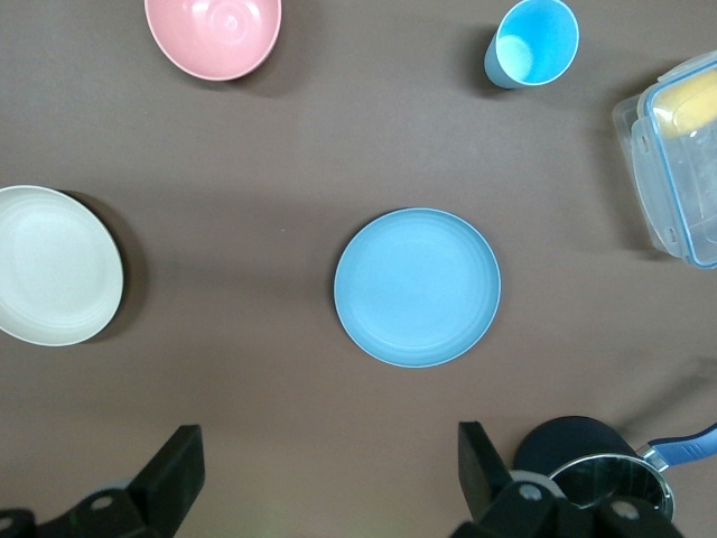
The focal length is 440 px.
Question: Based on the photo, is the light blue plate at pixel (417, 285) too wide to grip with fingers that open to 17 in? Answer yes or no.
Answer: No

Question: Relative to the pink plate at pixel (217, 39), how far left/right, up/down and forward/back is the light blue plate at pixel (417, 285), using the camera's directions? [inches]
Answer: right: 9.0, down: 10.7, forward: 2.7

